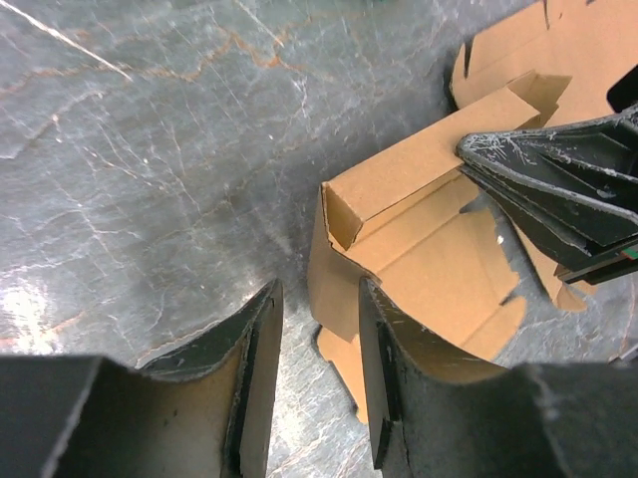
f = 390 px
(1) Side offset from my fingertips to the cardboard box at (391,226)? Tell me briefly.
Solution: Around 1.8in to the right.
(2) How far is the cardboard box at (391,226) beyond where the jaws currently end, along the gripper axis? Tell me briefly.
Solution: Around 3.5in forward.
